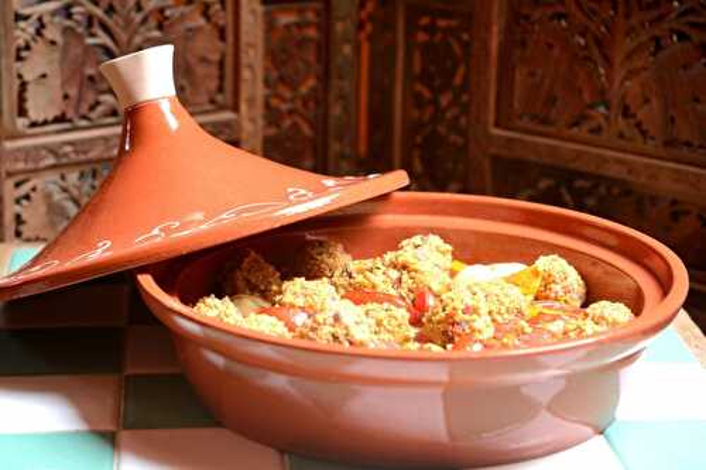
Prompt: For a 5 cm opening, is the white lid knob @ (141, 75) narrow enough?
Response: yep

